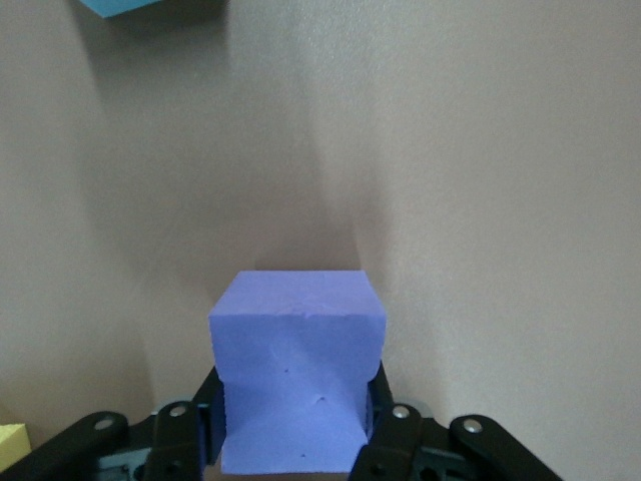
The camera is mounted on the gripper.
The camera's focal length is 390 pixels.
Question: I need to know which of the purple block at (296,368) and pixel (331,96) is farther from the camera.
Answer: Pixel (331,96).

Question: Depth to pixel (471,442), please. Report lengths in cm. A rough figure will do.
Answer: 10 centimeters.

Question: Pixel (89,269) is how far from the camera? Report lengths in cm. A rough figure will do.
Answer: 19 centimeters.

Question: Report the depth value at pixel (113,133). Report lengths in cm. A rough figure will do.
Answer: 18 centimeters.

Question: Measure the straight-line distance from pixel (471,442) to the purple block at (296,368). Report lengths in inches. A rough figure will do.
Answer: 2 inches.

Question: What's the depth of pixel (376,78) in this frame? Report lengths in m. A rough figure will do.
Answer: 0.18 meters.

